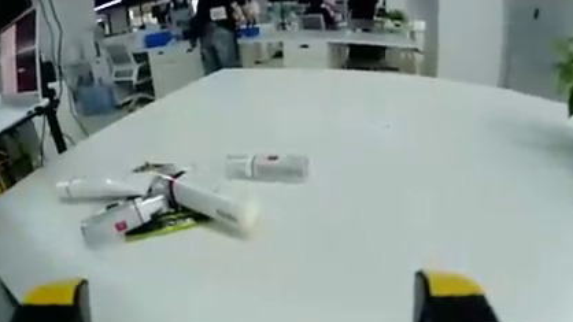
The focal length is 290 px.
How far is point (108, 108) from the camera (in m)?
3.31
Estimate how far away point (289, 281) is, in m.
0.26
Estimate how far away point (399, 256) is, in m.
0.26
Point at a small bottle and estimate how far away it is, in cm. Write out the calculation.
Location: (276, 167)
Edges: (226, 169), (307, 169)
Apparent span = 307 - 226 = 81 px
Real span: about 12.4 cm
Depth = focal length * real span / apparent span = 290 * 12.4 / 81 = 44.4 cm
